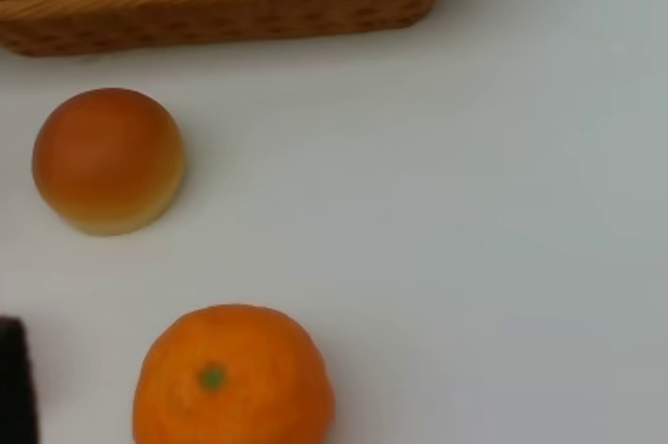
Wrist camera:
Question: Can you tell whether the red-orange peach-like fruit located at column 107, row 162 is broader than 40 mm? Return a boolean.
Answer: true

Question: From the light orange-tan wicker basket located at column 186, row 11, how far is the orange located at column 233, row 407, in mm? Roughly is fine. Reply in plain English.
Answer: Around 226 mm.

